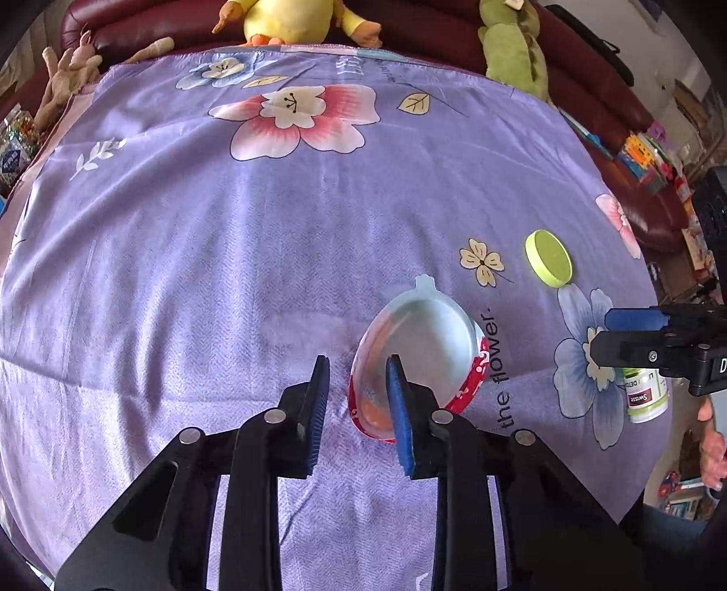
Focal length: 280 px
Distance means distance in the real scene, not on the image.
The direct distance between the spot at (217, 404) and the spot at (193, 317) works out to 2.0 in.
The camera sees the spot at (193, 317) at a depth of 5.4 in.
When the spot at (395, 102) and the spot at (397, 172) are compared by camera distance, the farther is the spot at (395, 102).
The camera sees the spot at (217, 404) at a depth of 4.7 in.
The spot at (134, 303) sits 5.2 in from the camera.
